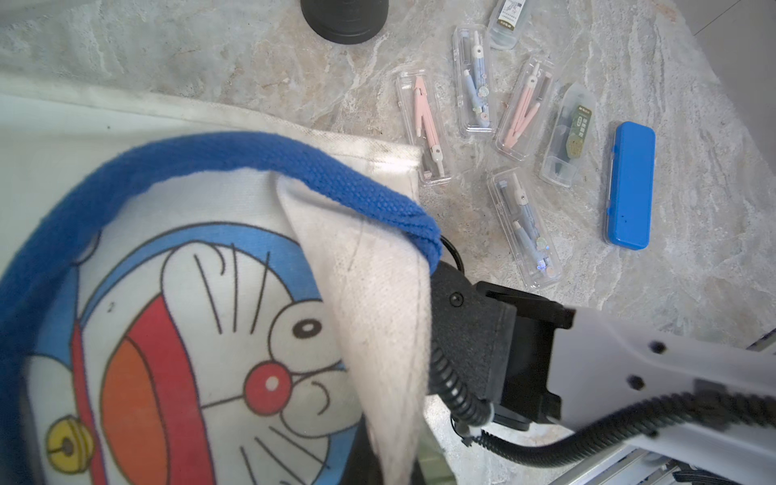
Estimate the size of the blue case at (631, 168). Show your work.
Actual size ≈ 15.7 cm
Edge pixels: (626, 247), (635, 123)
Size in the image = sqrt((635 - 626)^2 + (247 - 123)^2) = 124 px
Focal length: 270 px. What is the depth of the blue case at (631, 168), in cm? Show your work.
Distance from the camera = focal length * actual size / size in the image = 270 * 15.7 / 124 = 34.2 cm
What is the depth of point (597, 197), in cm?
35.4
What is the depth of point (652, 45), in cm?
39.9
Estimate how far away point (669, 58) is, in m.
0.40
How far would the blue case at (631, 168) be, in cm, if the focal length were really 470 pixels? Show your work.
Distance from the camera = focal length * actual size / size in the image = 470 * 15.7 / 124 = 59.5 cm
